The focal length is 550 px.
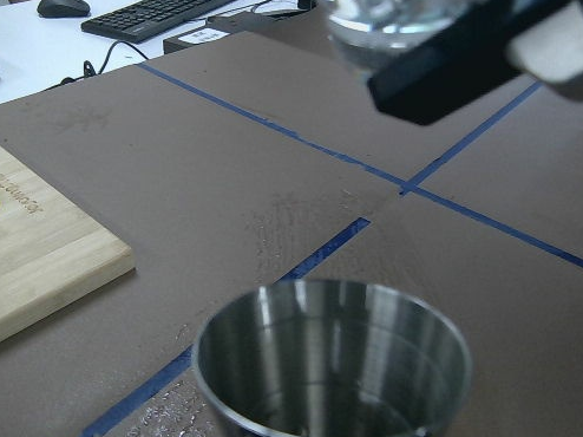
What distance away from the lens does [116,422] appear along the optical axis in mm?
290

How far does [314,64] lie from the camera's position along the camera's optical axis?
2.410 ft

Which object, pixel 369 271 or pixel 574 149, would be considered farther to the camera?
pixel 574 149

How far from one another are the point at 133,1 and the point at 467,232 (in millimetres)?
1083

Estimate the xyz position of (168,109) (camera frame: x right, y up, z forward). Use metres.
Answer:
(-0.135, 0.119, 0.593)

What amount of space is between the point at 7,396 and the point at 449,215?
1.144 feet

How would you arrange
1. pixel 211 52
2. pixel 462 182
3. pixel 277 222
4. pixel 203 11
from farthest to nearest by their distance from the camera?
pixel 203 11 > pixel 211 52 > pixel 462 182 > pixel 277 222

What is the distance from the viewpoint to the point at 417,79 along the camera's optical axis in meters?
0.093

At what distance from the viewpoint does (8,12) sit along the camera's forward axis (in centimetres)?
114.4

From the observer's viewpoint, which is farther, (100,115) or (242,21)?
(242,21)

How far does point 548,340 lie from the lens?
1.180ft

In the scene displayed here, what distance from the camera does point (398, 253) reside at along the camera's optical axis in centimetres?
42.2

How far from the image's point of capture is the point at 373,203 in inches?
18.68

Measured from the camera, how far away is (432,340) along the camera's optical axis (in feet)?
0.368

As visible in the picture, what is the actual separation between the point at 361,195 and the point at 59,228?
0.814 feet

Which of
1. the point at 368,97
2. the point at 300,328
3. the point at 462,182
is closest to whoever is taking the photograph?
the point at 300,328

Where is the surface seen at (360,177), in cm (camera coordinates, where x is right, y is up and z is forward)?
(6.4, 3.8, 50.7)

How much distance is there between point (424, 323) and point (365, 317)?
0.044ft

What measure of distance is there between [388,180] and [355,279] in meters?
0.147

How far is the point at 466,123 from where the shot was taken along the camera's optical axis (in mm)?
616

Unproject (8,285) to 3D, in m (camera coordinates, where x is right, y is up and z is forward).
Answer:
(-0.178, -0.042, 0.341)

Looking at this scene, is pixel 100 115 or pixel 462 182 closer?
pixel 462 182

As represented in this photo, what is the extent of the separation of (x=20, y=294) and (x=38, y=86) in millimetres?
631
